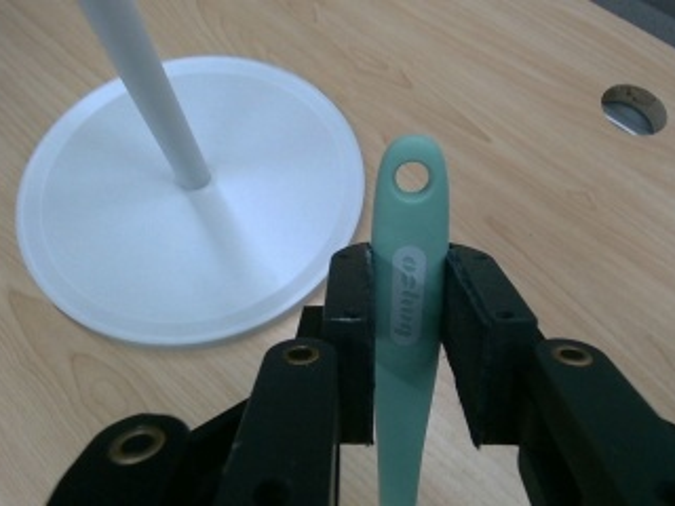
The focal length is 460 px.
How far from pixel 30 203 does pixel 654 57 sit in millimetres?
458

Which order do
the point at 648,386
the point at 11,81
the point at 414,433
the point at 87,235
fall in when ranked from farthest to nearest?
1. the point at 11,81
2. the point at 87,235
3. the point at 648,386
4. the point at 414,433

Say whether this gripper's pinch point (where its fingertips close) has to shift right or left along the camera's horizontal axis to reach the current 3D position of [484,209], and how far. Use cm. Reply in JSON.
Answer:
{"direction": "right", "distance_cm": 7.8}

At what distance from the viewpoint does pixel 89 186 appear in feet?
0.94

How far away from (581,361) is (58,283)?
0.889 ft

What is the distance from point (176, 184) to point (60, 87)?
0.430 ft

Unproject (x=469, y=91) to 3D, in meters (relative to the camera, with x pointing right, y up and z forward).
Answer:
(0.098, 0.119, 0.332)

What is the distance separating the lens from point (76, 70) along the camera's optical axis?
1.121ft

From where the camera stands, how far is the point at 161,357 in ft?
0.83

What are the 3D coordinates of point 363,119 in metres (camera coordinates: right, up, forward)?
(0.019, 0.094, 0.322)

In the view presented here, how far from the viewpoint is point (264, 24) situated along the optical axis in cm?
36.2

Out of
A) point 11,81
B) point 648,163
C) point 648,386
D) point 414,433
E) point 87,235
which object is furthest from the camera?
point 11,81

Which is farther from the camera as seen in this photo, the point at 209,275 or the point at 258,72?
the point at 258,72

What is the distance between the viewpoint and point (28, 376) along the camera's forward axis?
0.815 feet

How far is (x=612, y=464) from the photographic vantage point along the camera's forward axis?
0.05 meters

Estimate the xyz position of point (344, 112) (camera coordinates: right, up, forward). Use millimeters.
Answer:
(6, 99, 324)

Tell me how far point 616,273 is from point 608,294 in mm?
17

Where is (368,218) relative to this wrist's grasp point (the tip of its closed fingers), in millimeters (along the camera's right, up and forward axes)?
(3, 28, 177)

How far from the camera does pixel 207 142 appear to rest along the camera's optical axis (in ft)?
0.98

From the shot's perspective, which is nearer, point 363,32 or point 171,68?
point 171,68

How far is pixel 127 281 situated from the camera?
0.26 metres

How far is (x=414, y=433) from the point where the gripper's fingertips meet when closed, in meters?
0.05

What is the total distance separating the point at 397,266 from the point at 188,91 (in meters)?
0.27

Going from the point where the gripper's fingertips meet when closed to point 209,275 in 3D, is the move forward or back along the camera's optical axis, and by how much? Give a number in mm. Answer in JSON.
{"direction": "forward", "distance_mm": 151}

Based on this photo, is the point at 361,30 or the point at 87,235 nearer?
the point at 87,235

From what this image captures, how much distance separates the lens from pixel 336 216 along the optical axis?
0.28 m

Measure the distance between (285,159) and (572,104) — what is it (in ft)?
0.71
